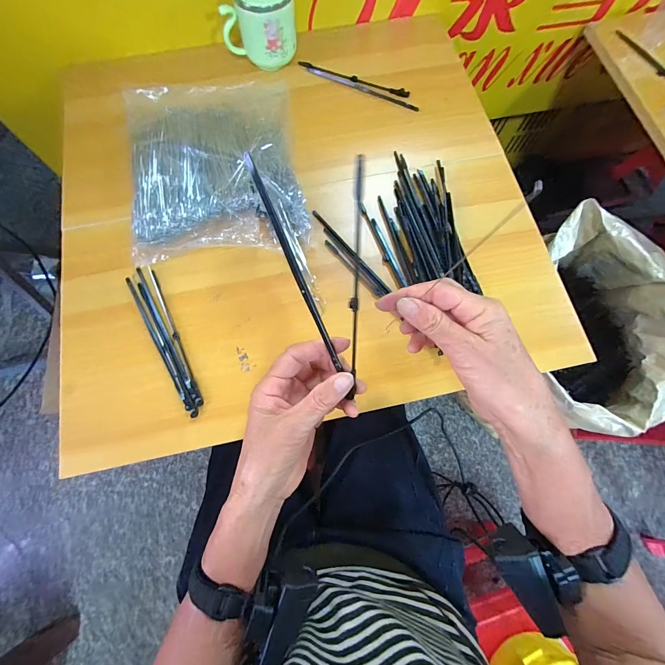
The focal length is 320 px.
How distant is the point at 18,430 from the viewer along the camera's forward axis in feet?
2.655

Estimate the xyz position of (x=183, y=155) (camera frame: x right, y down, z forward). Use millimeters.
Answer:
(-187, -220, 392)

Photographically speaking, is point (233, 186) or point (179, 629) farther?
point (233, 186)

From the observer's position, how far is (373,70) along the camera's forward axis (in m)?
0.479

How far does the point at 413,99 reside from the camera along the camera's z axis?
464mm

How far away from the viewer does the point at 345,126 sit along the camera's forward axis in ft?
1.471

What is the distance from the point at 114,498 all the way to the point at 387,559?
734 millimetres

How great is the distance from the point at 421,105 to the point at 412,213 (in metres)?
0.185

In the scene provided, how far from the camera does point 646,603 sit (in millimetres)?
225

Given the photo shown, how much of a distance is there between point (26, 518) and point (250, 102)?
104.6cm

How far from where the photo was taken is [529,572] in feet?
0.724

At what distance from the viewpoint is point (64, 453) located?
0.322 metres

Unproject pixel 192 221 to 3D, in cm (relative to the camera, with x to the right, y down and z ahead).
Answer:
(-16.7, -13.2, 37.5)

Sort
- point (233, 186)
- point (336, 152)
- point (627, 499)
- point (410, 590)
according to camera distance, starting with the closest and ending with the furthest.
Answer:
point (410, 590), point (233, 186), point (336, 152), point (627, 499)

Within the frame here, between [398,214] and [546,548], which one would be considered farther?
[398,214]

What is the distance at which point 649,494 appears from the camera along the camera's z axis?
818 millimetres

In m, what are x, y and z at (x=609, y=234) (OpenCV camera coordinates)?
(0.468, -0.166, 0.546)

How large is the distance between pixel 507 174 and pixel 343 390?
0.382 m

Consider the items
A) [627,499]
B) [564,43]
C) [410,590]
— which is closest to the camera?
[410,590]

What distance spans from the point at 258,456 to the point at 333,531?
0.250 meters

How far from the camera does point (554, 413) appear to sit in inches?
8.02

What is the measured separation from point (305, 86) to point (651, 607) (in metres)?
0.662

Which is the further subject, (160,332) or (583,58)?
(583,58)
